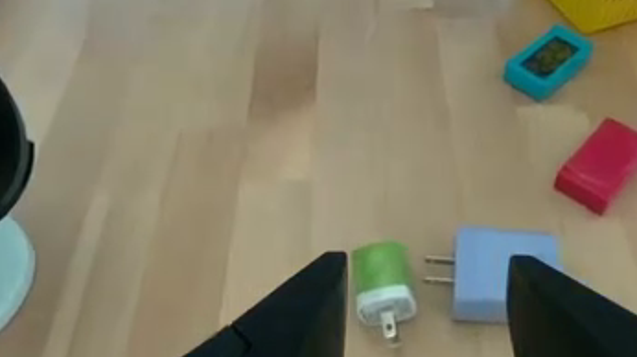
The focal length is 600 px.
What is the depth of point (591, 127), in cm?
40.3
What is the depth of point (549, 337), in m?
0.08
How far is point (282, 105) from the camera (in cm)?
42.4
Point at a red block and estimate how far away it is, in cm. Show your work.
Pixel: (599, 168)
Opposite edges: (581, 145), (625, 182)
Apparent span = sqrt((625 - 581)^2 + (182 - 145)^2) = 57 px
Real span: about 3.4 cm
Depth = focal length * real span / apparent span = 600 * 3.4 / 57 = 35.8 cm
